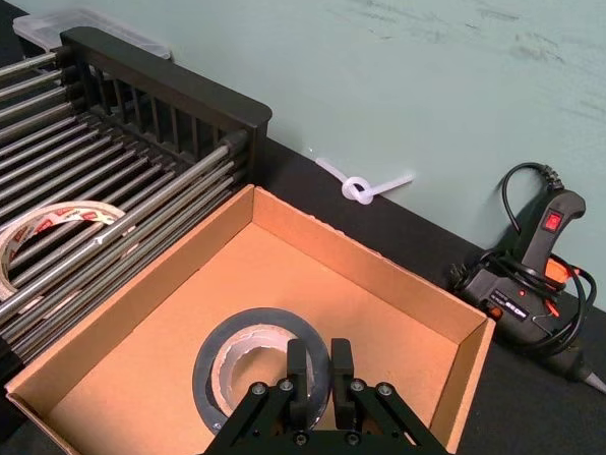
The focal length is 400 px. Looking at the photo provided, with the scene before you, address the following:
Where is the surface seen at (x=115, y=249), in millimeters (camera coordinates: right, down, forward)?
(-106, 13, 226)

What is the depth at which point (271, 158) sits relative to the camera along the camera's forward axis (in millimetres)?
410

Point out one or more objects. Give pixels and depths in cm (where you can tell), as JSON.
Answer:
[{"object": "silver tape", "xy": [242, 361]}, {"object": "cardboard floor", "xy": [281, 274], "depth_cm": 30.9}]

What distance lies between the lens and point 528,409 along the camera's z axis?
260 millimetres

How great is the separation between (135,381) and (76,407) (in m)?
0.033

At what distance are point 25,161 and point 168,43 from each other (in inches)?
7.80

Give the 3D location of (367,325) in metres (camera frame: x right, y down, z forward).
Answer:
(0.047, 0.070, 0.288)

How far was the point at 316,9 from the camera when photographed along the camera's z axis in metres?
0.320

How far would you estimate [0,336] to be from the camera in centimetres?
18.2

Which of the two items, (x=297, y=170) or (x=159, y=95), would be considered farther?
(x=297, y=170)

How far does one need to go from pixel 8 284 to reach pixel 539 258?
0.347 meters

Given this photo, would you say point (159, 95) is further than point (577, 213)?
Yes

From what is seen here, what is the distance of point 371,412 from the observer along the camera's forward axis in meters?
0.143

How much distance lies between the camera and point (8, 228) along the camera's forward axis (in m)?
0.274

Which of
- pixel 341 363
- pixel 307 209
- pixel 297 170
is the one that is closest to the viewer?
pixel 341 363

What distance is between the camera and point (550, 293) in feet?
0.875

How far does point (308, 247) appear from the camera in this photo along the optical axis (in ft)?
1.047

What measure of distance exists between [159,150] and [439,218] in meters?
0.265
